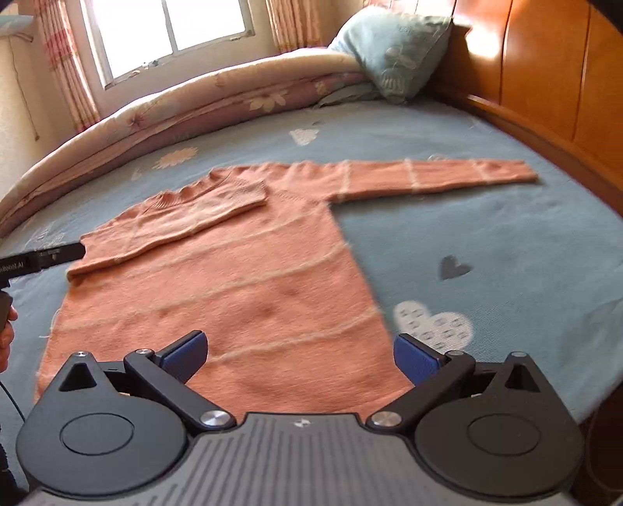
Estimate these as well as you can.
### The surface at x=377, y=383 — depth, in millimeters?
Approximately 219mm

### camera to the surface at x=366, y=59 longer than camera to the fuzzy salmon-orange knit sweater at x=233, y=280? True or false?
True

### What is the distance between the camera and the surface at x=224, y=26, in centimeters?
Approximately 177.7cm

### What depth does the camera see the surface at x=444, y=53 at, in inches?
Approximately 26.3in

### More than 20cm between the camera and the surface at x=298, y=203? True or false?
True

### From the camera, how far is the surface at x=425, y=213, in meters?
Approximately 0.377m

